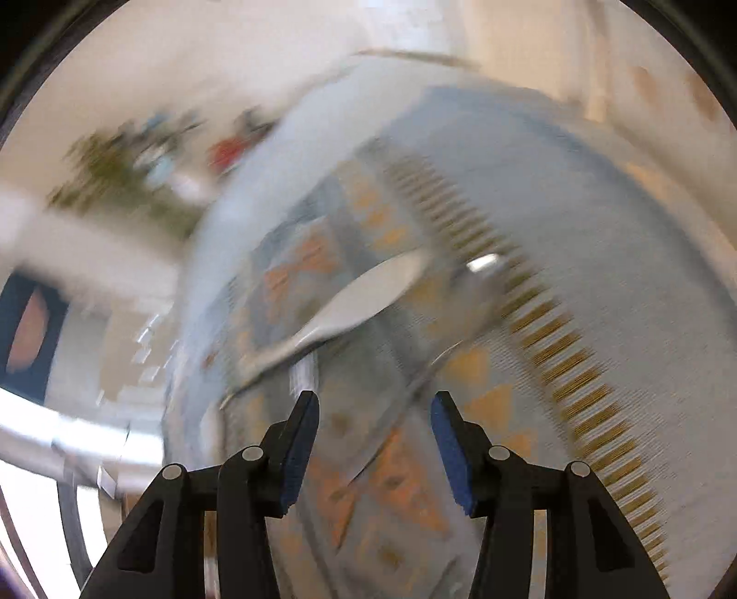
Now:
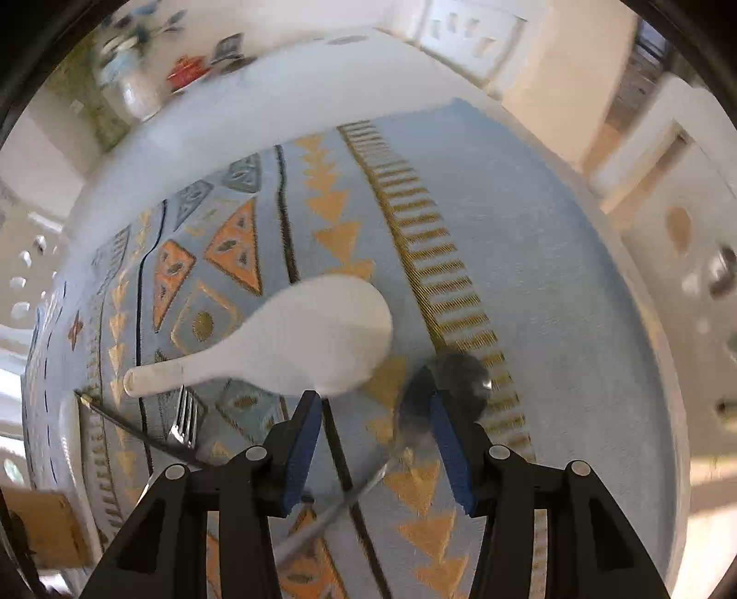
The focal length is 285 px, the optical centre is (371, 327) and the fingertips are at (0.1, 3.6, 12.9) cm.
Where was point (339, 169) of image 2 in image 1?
[368, 180]
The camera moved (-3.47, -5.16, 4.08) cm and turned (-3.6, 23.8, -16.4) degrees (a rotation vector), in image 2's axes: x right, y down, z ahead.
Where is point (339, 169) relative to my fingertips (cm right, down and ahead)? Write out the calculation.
Same point in image 1: (368, 180)
Lens distortion: too large to triangulate
Depth ≈ 19.3 cm
Right of the camera ≈ -2.4 cm
Down from the camera ≈ -12.1 cm
Offset = (right, down, depth) − fingertips = (-2.4, -12.1, 19.3) − (0.1, 3.6, 12.9) = (-2.5, -15.7, 6.4) cm
Would the fingertips close on that exact spot? no
